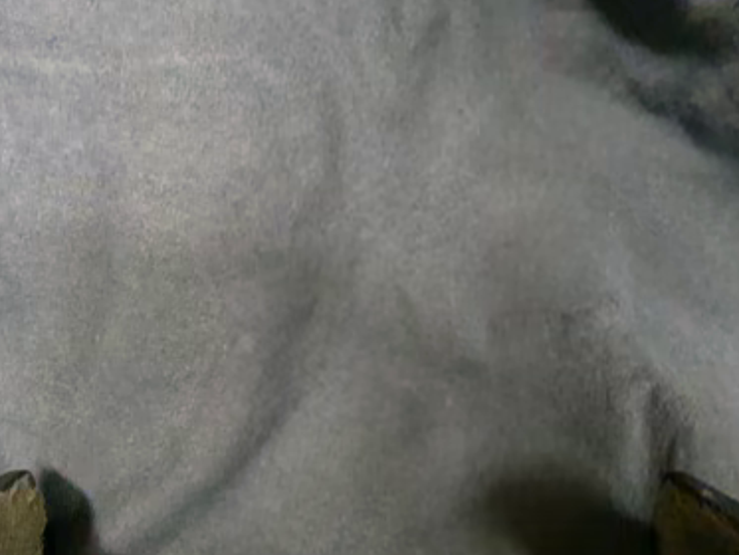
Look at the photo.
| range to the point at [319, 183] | 11.1 cm |
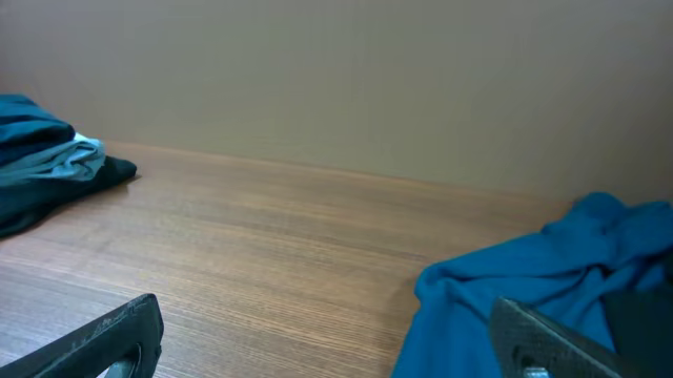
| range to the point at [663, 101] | 47.0 cm |
